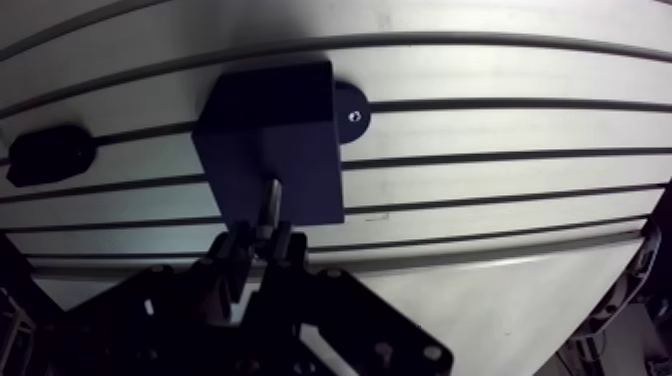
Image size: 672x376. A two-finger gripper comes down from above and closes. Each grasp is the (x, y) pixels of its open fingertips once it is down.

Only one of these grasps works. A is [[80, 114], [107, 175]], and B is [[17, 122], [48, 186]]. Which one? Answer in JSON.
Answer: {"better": "B", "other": "slips"}

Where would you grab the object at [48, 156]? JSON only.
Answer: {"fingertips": [[34, 124], [68, 181]]}

